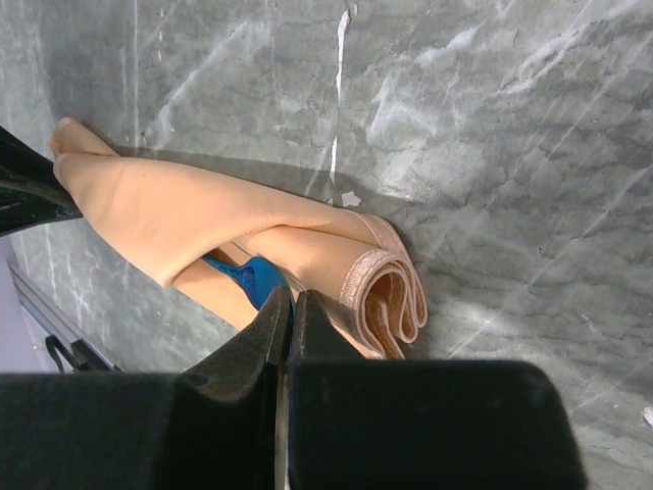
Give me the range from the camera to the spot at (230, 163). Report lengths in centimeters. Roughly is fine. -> Around 20 cm.
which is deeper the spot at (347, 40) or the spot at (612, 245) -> The farther one is the spot at (347, 40).
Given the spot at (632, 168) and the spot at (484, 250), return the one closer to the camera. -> The spot at (632, 168), by the look of it.
